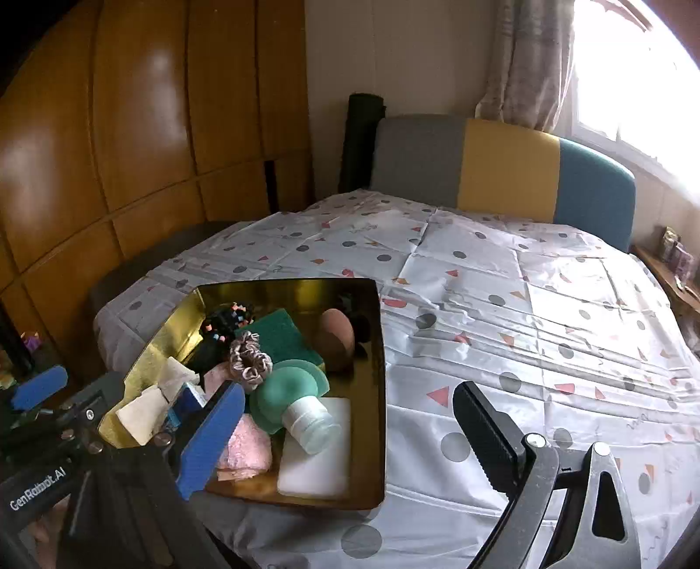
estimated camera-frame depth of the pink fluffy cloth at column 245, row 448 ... 18.1 centimeters
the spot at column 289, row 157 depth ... 126.7 centimeters
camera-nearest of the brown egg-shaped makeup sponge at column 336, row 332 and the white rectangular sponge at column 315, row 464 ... the white rectangular sponge
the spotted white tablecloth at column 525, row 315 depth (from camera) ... 36.3 centimeters
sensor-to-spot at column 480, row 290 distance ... 41.9 centimeters
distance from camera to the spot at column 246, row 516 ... 16.6 centimeters
